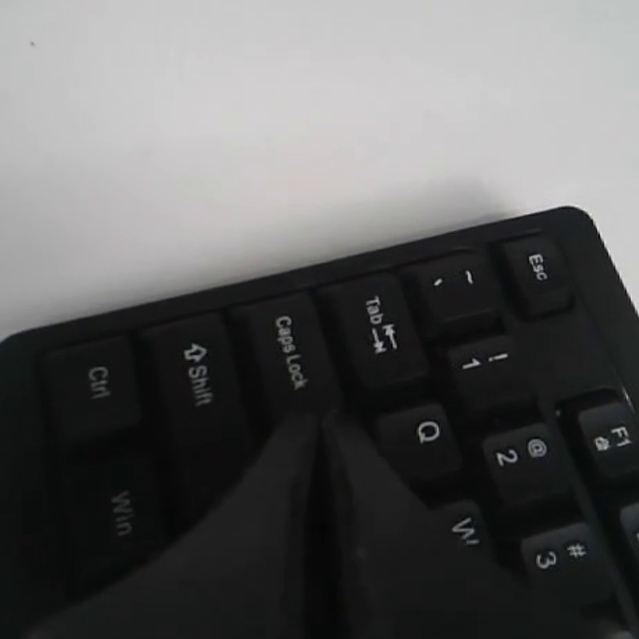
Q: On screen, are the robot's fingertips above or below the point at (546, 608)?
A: In the photo, the robot's fingertips are above the point at (546, 608).
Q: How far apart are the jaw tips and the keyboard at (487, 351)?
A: Straight-line range from the fingertips to the keyboard at (487, 351): 4.8 cm.
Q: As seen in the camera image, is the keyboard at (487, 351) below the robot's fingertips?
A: No.
